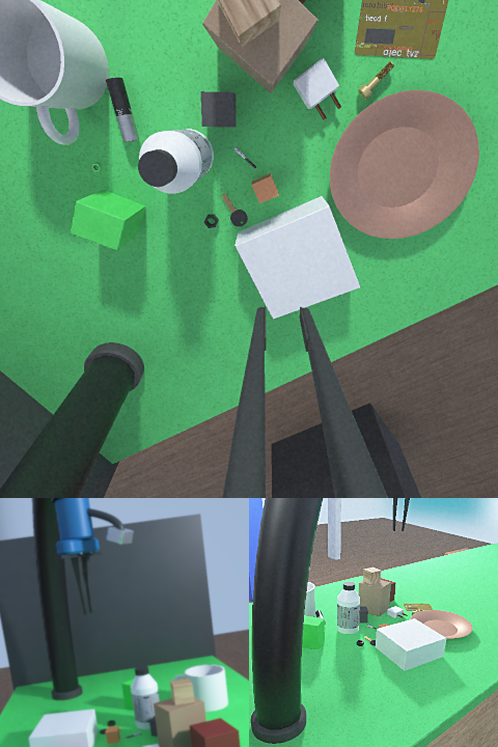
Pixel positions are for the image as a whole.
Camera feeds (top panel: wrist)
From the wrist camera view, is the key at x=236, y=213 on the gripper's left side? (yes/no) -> Yes.
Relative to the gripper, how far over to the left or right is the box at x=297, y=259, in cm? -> From here, 3.2 centimetres right.
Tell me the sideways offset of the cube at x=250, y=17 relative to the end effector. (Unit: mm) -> Just about 20 millimetres left.
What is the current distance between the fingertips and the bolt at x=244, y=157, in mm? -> It measures 268 millimetres.
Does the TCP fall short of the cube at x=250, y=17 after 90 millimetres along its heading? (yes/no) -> Yes.
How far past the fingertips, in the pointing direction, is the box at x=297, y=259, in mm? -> I'd say 216 millimetres.
